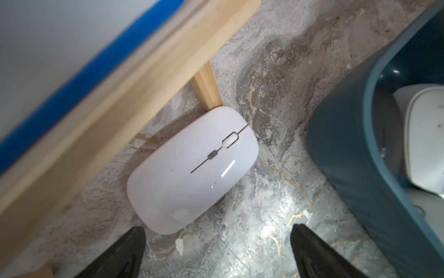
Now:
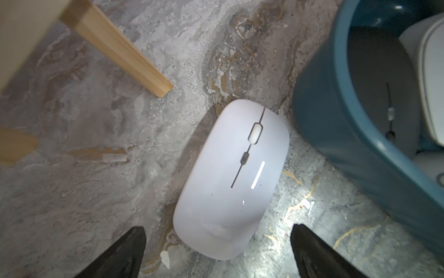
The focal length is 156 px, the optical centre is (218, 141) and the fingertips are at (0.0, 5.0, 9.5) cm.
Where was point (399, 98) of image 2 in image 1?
[390, 142]
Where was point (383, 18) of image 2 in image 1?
[383, 76]
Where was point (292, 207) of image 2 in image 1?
[295, 215]
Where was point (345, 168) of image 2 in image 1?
[342, 188]
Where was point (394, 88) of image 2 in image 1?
[387, 133]
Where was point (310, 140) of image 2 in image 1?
[317, 161]
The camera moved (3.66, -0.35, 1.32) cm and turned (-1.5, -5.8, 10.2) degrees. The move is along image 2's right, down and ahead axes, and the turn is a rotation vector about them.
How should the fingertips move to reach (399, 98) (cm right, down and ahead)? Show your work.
In image 1: (390, 142)
Lens distortion: small
Corrected for the turn = (390, 142) rotated by (1.5, 5.8, -10.2) degrees = (427, 102)
Disparity in x = 427 - 399 = 28 px
Pixels from centre = 427 - 218 = 209 px
Depth = (focal length * move right - pixels from centre * move ahead) / disparity = (156 * 3.66 - 209 * 1.32) / 28 = (570.96 - 275.88) / 28 = 295.08 / 28 = 10.5 cm
Right of the camera ~ 12.3 cm
Down from the camera ~ -2.7 cm
Offset = (right, down, depth) - fingertips = (12.3, -2.7, 10.5) - (0.0, 5.0, 9.5) = (12.3, -7.7, 1.0) cm
If I closed now, would that point be between the fingertips? no
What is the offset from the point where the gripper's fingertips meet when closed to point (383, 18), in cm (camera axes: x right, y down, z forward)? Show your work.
In image 1: (383, 76)
Lens distortion: small
Corrected for the turn = (383, 76) rotated by (1.5, 5.8, -10.2) degrees = (406, 29)
Disparity in x = 406 - 383 = 23 px
Pixels from centre = 406 - 218 = 188 px
Depth = (focal length * move right - pixels from centre * move ahead) / disparity = (156 * 3.66 - 188 * 1.32) / 23 = (570.96 - 248.16) / 23 = 322.8 / 23 = 14.0 cm
Right of the camera ~ 14.8 cm
Down from the camera ~ -10.3 cm
Offset = (right, down, depth) - fingertips = (14.8, -10.3, 14.0) - (0.0, 5.0, 9.5) = (14.8, -15.3, 4.5) cm
If I closed now, would that point be between the fingertips? no
